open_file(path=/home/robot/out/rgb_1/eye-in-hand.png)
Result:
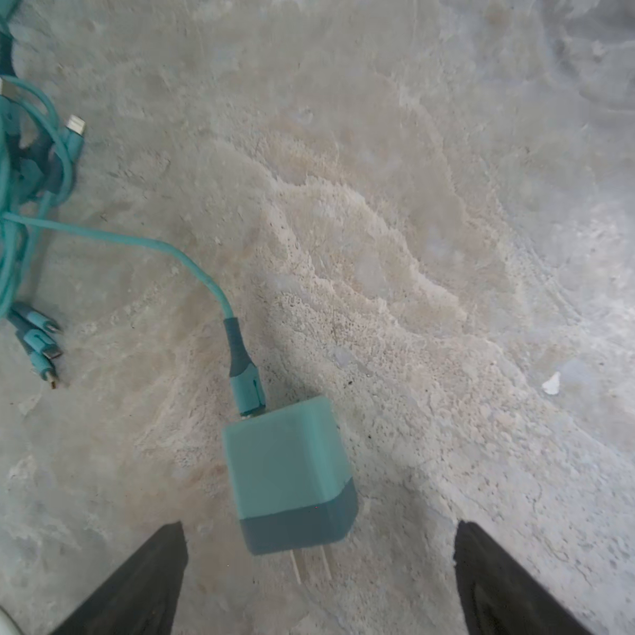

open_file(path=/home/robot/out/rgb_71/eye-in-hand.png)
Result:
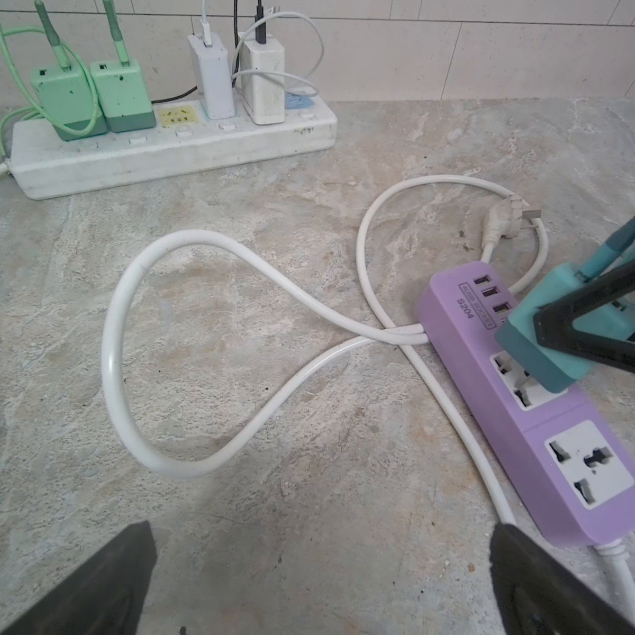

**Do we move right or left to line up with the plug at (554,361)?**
Right

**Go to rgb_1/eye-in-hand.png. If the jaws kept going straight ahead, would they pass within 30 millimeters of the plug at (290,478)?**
Yes

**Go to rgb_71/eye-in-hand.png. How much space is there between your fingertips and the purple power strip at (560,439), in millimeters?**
Around 158 millimeters

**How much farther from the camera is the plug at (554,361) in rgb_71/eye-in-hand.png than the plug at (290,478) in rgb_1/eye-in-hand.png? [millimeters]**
46 millimeters

